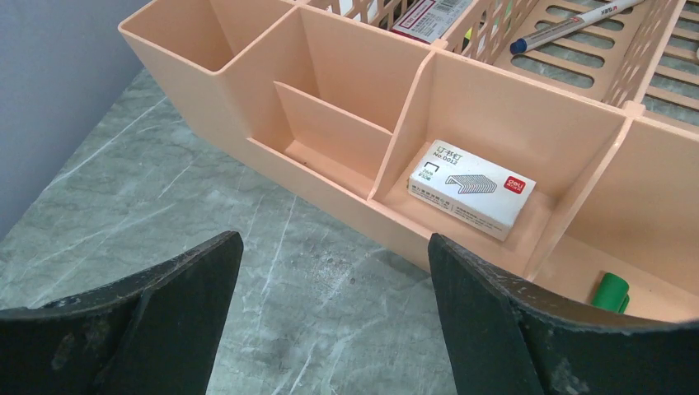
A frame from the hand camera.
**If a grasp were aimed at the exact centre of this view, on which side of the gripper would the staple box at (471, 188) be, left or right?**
right

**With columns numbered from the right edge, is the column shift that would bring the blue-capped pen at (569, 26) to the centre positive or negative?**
positive

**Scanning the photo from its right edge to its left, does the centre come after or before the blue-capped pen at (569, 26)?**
after

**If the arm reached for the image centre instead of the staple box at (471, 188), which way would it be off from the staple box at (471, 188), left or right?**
left

